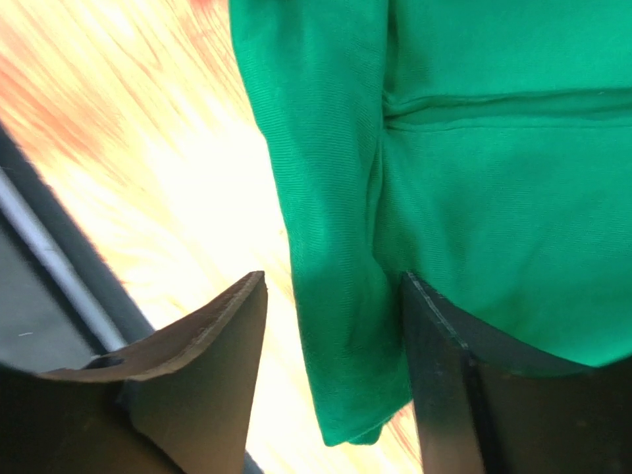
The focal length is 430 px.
<question>The spot at pixel x=294, y=92 or the spot at pixel x=130, y=188: which one is farther away from the camera?</question>
<answer>The spot at pixel x=130, y=188.</answer>
<question>The spot at pixel x=250, y=257 or the spot at pixel x=328, y=295: which one is farther away from the camera?</question>
<answer>The spot at pixel x=250, y=257.</answer>
<question>Please determine how far apart the spot at pixel x=573, y=99 and the spot at pixel x=250, y=257 are. Round it.</question>
<answer>5 inches.</answer>
